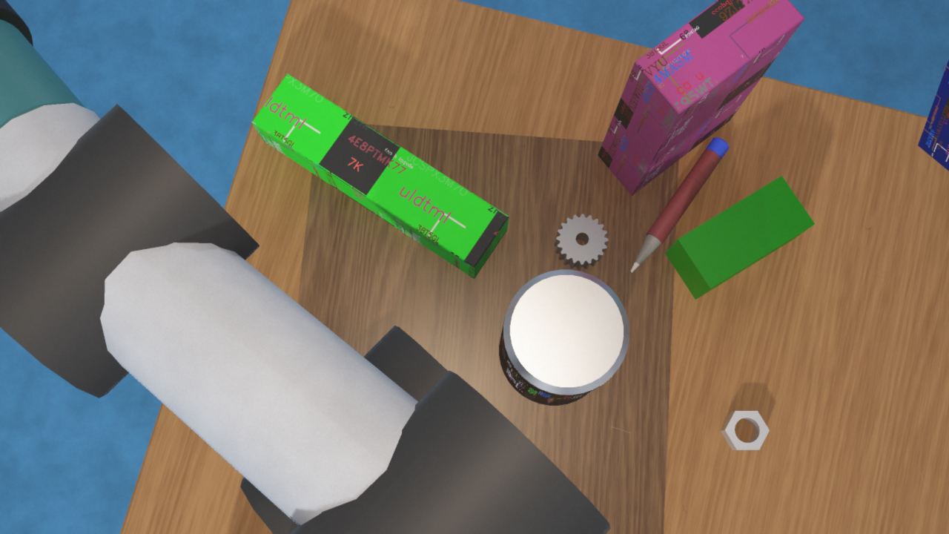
The surface at (842, 414) — depth? Answer in a sentence.
Relative to the camera, the surface at (842, 414) sits at a depth of 0.715 m.
Give the depth of the nut at (757, 425) relative to the camera. Answer in a sentence.
The nut at (757, 425) appears at a camera distance of 0.702 m.
how far is it the nut at (757, 425) to the gear at (585, 233)
Answer in a sentence.
The direct distance between the nut at (757, 425) and the gear at (585, 233) works out to 0.171 m.
